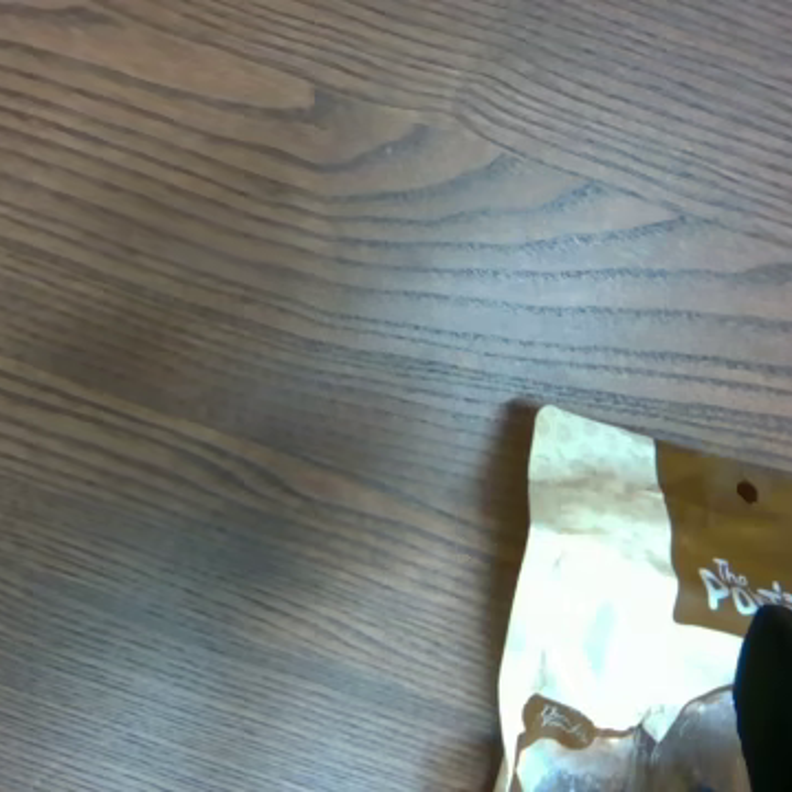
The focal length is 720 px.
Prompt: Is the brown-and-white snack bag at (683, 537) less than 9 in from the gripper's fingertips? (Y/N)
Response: Y

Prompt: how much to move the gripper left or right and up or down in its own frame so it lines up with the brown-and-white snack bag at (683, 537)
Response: right: 4.7 in, then down: 2.8 in

